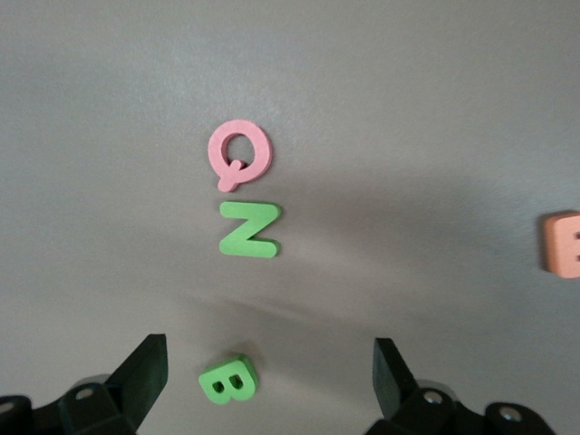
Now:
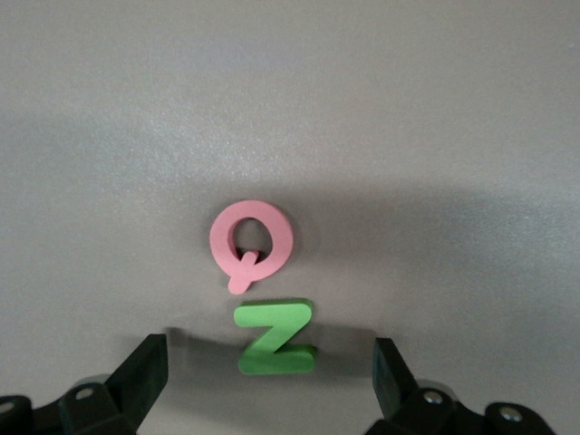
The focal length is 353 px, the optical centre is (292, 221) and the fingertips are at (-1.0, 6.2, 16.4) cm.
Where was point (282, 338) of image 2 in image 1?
[254, 229]
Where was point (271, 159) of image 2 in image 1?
[262, 90]
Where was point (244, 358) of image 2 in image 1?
[223, 241]
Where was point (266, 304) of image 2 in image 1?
[246, 202]
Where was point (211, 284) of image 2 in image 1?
[205, 184]
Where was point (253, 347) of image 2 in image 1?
[231, 234]
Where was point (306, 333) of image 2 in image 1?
[273, 230]
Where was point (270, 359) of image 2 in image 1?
[243, 243]
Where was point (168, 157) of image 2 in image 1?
[183, 80]
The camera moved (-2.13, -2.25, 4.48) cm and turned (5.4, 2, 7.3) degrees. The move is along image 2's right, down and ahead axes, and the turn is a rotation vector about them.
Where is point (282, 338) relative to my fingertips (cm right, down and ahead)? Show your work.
Match in image 1: (254, 229)
Lens distortion: small
With the camera's turn undone = (254, 229) rotated by (-5.4, -2, -7.3) degrees = (245, 268)
Disparity in y = 268 - 338 = -70 px
Pixels from centre = 268 - 221 = 47 px
Depth = (focal length * move down - pixels from centre * move ahead) / disparity = (353 * (-2.25) - 47 * 4.48) / (-70) = (-794.25 - 210.56) / (-70) = -1004.81 / (-70) = 14.4 cm
Right of the camera = (x - centre x) * depth / focal length = (282 - 292) * 14.4 / 353 = -0.4 cm
Down from the camera = (y - centre y) * depth / focal length = (338 - 221) * 14.4 / 353 = 4.8 cm
From the fingertips = (right, down, depth) - fingertips = (-0.4, 4.8, 14.4) - (-1.0, 6.2, 16.4) = (0.6, -1.4, -2.0) cm
Between the fingers? maybe
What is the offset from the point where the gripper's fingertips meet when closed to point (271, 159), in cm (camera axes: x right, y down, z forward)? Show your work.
Match in image 1: (262, 90)
Lens distortion: small
With the camera's turn undone = (262, 90) rotated by (-5.4, -2, -7.3) degrees = (237, 132)
Disparity in x = 237 - 271 = -34 px
Pixels from centre = 237 - 292 = -55 px
Depth = (focal length * move right - pixels from centre * move ahead) / disparity = (353 * (-2.13) - (-55) * 4.48) / (-34) = (-751.89 - (-246.4)) / (-34) = -505.49 / (-34) = 14.9 cm
Right of the camera = (x - centre x) * depth / focal length = (271 - 292) * 14.9 / 353 = -0.9 cm
Down from the camera = (y - centre y) * depth / focal length = (159 - 221) * 14.9 / 353 = -2.6 cm
From the fingertips = (right, down, depth) - fingertips = (-0.9, -2.6, 14.9) - (-1.0, 6.2, 16.4) = (0.1, -8.8, -1.5) cm
Between the fingers? no
